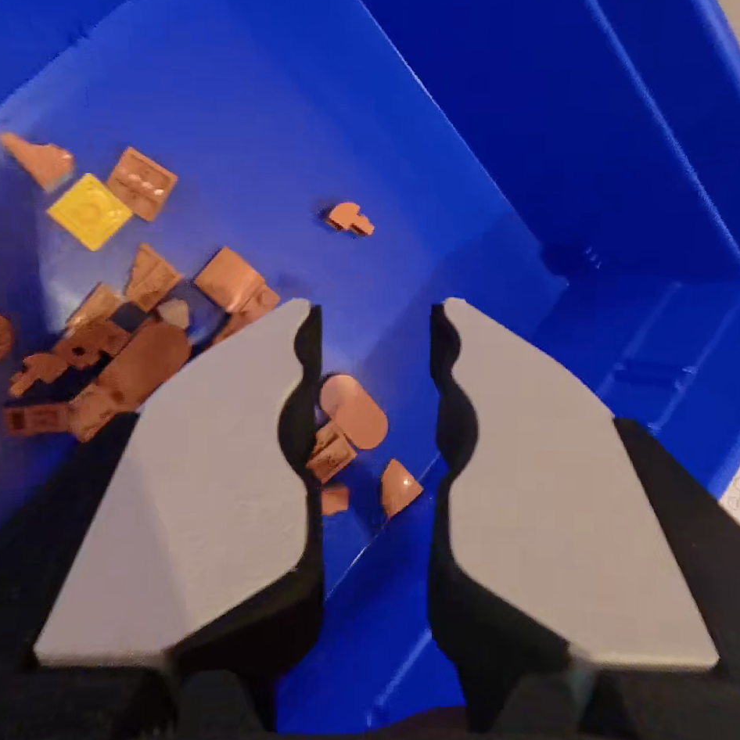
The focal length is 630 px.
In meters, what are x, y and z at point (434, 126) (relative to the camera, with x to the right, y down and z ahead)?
(0.024, -0.092, 0.235)

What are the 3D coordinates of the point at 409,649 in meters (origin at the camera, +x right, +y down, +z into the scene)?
(0.012, 0.085, 0.195)

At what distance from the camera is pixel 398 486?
23.7 cm

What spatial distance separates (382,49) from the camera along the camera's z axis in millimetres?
223

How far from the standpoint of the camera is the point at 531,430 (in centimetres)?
9.2

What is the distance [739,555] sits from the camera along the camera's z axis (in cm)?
7.4

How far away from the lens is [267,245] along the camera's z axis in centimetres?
21.2

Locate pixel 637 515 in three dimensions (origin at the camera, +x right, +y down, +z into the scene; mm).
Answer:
(33, 18, 79)

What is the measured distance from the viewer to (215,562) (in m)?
0.07

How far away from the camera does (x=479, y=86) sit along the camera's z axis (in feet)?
0.71

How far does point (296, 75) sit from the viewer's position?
20.9 cm

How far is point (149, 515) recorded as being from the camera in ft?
0.26
